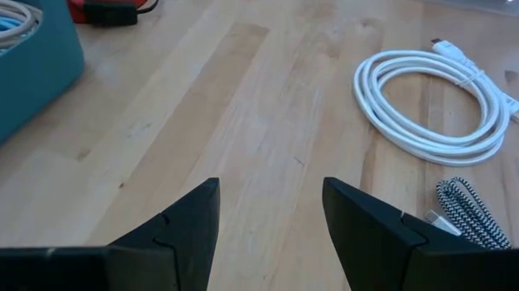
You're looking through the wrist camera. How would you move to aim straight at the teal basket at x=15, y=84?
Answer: left: 8.0 inches, up: 0.7 inches
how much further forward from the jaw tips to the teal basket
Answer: 5.5 inches
